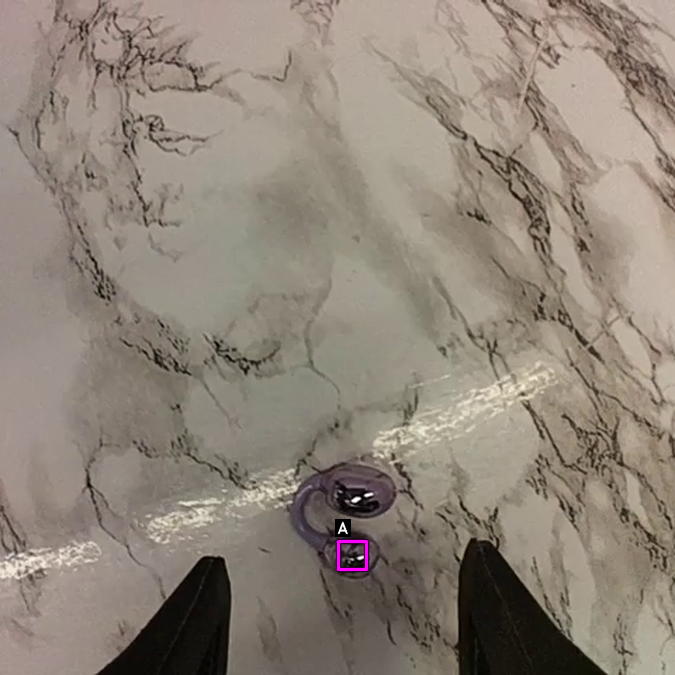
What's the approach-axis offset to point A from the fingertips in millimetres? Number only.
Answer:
23
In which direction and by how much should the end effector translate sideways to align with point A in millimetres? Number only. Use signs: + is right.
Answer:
7
